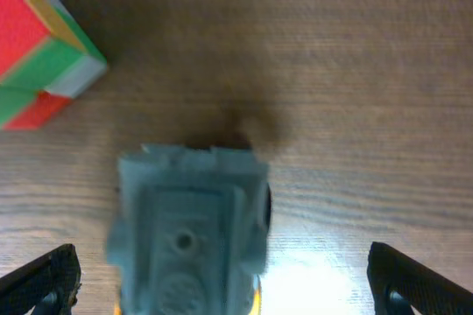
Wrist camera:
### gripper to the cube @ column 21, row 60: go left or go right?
The cube @ column 21, row 60 is positioned to the gripper's left.

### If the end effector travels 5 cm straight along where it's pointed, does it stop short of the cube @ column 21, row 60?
no

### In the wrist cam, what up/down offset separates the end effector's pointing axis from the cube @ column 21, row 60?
Aligning the fingers with the cube @ column 21, row 60, as seen in the wrist camera, takes a vertical move of 6.2 cm up.

